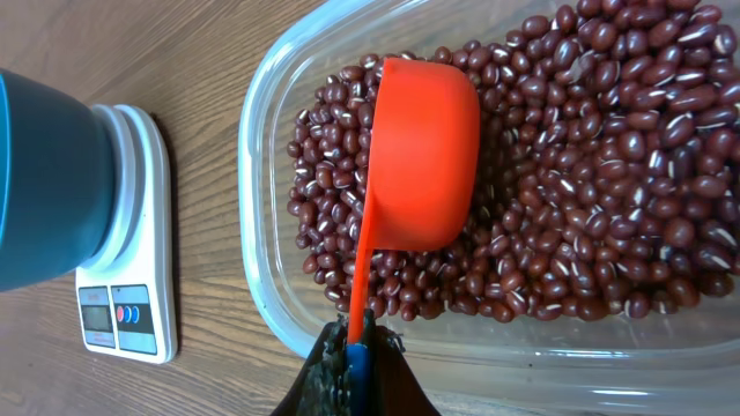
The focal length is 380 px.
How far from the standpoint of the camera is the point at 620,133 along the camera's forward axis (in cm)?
10.8

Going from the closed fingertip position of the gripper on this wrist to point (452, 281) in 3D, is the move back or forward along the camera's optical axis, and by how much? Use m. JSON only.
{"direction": "forward", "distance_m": 0.033}

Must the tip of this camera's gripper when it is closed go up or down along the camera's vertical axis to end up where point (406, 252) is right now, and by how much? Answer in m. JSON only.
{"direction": "up", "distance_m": 0.019}

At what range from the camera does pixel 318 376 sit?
0.216 feet

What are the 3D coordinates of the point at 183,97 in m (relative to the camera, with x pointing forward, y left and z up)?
(0.315, 0.155, 0.092)

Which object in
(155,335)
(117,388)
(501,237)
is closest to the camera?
(501,237)

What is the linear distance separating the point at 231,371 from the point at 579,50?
0.873 ft

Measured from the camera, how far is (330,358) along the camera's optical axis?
0.072 metres

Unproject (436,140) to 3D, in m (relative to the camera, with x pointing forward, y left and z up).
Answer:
(0.100, -0.019, 0.018)

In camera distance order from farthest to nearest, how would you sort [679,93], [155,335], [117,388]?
[117,388], [155,335], [679,93]

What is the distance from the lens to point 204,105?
295mm

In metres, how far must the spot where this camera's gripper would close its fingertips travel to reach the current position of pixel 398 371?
0.028

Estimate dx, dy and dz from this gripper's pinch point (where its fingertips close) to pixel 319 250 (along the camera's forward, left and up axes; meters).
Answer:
(0.043, 0.017, 0.019)

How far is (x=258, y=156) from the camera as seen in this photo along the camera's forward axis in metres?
0.142

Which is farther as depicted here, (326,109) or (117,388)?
(117,388)

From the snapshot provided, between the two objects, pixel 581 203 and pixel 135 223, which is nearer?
pixel 581 203

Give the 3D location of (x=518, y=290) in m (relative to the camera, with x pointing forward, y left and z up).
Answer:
(0.113, -0.046, -0.025)

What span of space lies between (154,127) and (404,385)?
0.324 metres

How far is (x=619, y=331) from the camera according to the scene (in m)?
0.113

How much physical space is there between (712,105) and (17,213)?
32.8cm

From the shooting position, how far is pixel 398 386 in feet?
0.205

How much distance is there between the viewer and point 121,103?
385mm

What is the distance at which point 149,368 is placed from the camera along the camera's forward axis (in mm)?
321

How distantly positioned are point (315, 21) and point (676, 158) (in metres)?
0.112

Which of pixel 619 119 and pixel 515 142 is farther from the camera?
pixel 515 142

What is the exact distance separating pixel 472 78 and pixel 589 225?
0.209ft

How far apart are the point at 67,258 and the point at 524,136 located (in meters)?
0.315
